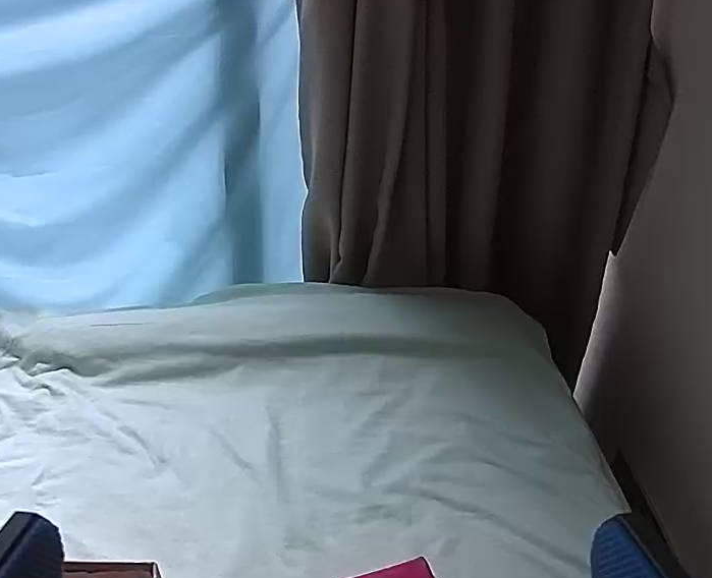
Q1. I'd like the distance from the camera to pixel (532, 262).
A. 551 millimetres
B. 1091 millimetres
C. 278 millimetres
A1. B

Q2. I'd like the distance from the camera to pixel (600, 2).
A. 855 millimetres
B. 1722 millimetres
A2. A

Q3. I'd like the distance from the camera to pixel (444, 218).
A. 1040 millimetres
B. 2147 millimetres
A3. A

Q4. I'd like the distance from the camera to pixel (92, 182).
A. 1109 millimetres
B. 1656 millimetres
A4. A

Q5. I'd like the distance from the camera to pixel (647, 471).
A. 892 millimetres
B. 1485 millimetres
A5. A

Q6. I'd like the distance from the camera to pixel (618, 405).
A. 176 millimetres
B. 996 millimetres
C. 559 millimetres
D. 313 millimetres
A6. B

